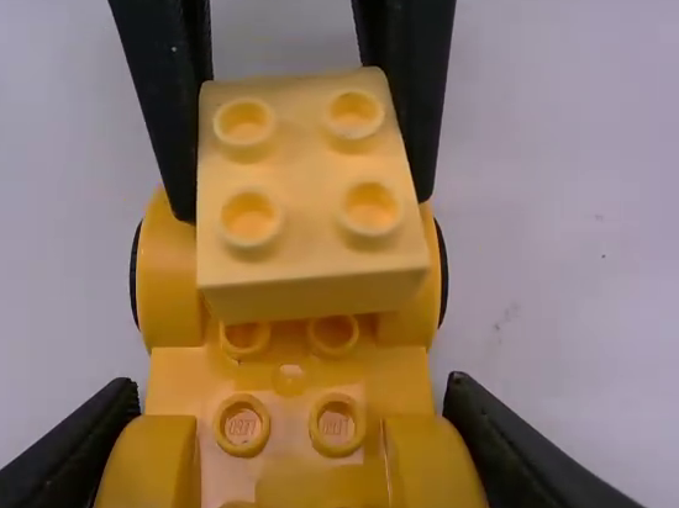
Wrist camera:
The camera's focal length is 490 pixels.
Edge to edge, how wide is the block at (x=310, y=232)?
3.2 centimetres, roughly.

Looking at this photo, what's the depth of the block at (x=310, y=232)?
About 7.0 centimetres from the camera.

